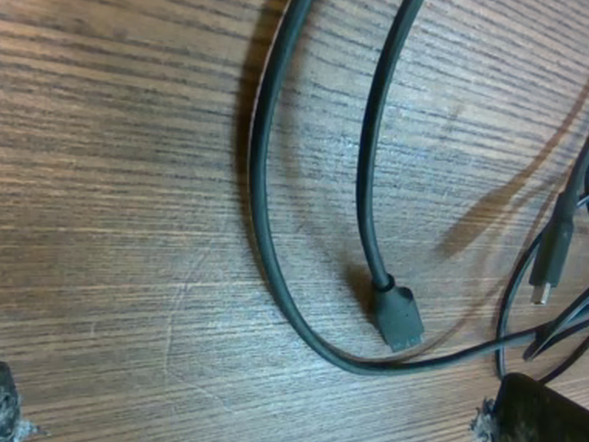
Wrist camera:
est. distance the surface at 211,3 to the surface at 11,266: 6.8 cm
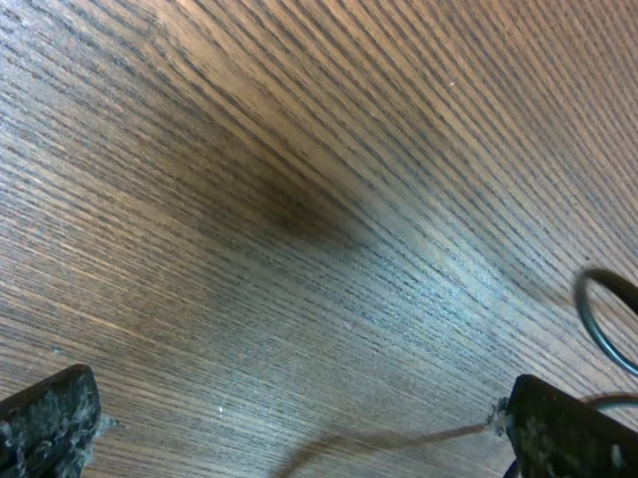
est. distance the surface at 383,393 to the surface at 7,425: 10.7 cm
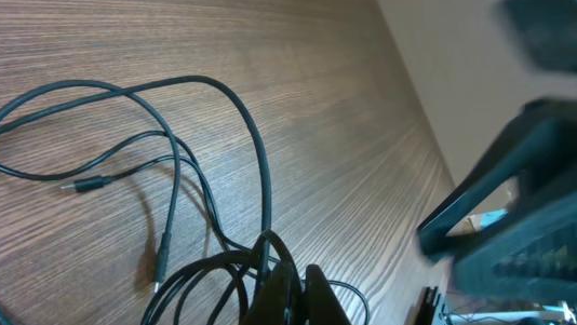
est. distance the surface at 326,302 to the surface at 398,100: 72.3 cm
